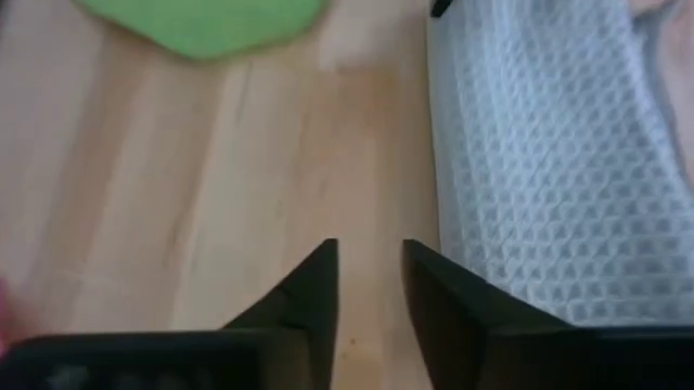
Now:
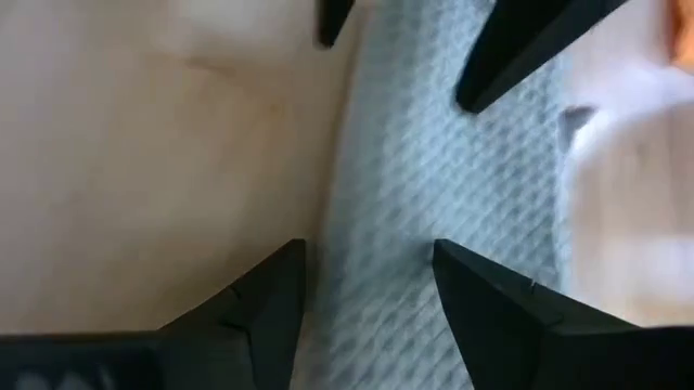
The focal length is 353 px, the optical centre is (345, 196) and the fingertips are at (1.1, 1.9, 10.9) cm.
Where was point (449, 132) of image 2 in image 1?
[512, 74]
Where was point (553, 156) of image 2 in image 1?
[623, 57]
